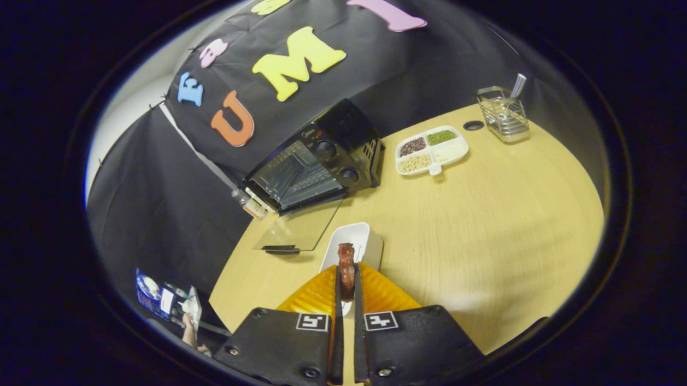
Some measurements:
distance camera to the light wooden desk at pixel (485,231) = 6.2 inches
distance camera to the small white rectangular dish at pixel (359,239) = 10.2 inches
distance camera to the spot at (390,260) = 8.7 inches
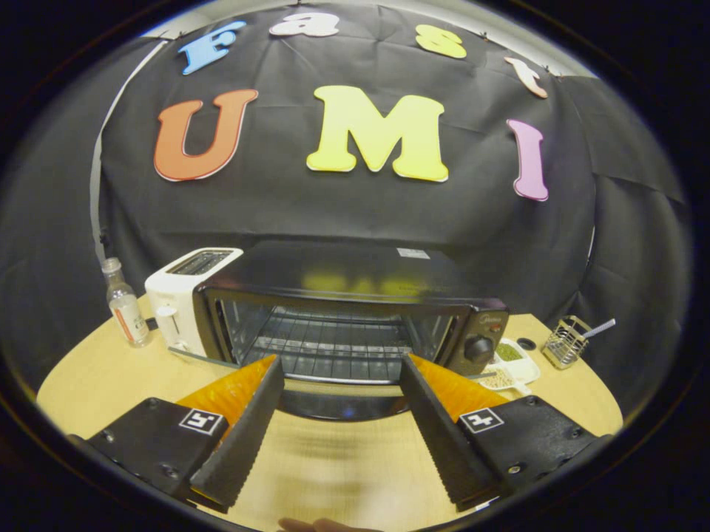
distance camera to the white slot toaster at pixel (185,295) = 10.2 inches
distance camera to the spot at (477,343) = 8.4 inches
distance camera to the spot at (163,181) = 17.4 inches
